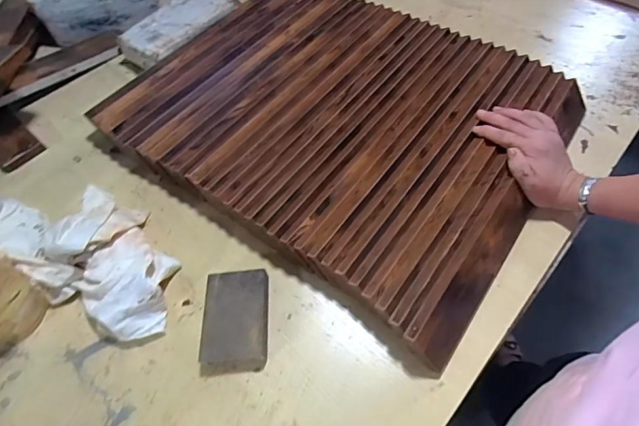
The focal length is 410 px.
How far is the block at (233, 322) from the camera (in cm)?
46.2
